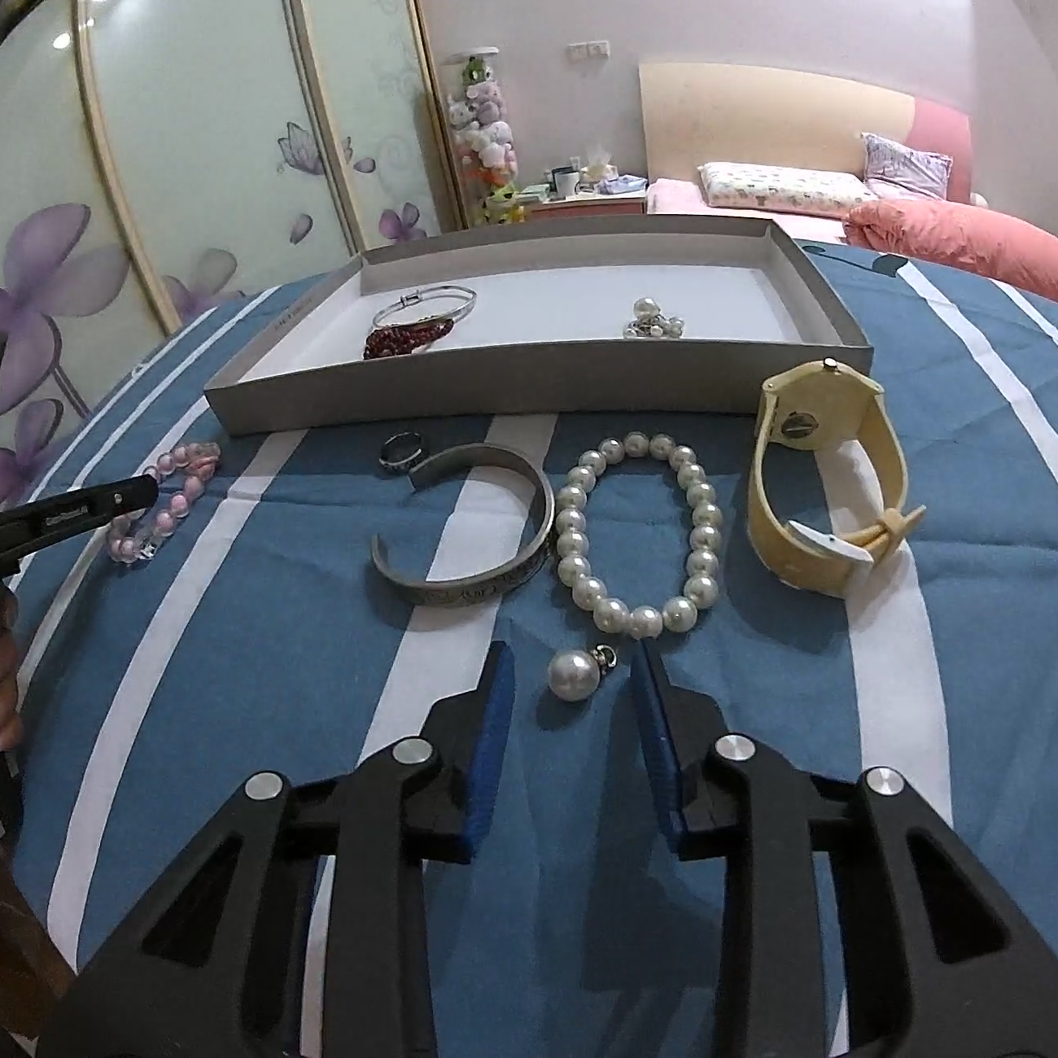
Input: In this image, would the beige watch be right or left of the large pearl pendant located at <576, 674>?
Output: right
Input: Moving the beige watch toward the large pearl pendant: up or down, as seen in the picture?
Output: down
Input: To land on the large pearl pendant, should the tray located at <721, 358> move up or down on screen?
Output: down
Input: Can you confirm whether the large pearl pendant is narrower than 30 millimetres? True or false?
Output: true
